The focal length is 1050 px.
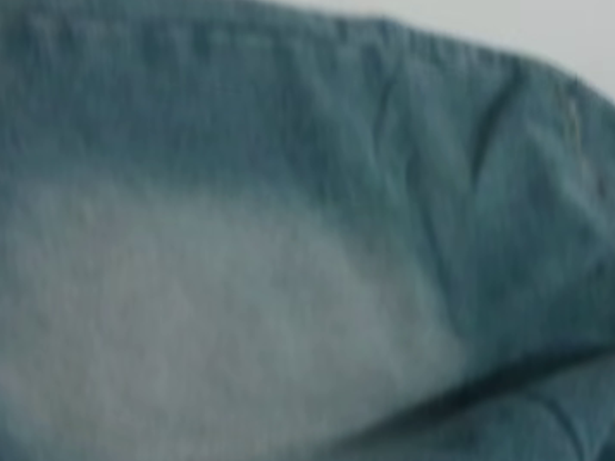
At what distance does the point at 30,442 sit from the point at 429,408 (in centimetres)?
14.6

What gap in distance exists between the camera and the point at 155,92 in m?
0.325

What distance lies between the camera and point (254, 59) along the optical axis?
1.185 feet

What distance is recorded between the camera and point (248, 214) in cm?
33.5

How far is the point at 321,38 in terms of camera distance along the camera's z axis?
390 millimetres

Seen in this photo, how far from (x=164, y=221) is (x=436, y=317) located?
4.61 inches

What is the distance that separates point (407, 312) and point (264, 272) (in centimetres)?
6.5

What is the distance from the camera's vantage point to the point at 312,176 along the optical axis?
36.2cm

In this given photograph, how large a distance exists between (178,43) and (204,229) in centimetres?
6.4

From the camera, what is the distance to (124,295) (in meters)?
0.291

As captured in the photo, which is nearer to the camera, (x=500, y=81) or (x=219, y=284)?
(x=219, y=284)

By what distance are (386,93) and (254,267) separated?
11.4 centimetres

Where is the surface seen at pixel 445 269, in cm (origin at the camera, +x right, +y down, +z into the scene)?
(5.2, 1.5, 39.4)

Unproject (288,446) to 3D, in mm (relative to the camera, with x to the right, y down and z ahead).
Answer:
(-5, 63, 311)

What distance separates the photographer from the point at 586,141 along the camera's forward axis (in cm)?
49.7

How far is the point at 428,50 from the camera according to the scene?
0.439m

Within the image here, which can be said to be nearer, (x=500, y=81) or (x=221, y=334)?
(x=221, y=334)

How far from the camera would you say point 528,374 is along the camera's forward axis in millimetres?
394

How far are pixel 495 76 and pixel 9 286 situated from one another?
0.268m

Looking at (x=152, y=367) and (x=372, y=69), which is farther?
(x=372, y=69)

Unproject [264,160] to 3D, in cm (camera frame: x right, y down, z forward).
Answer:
(-1.4, -2.3, 34.8)
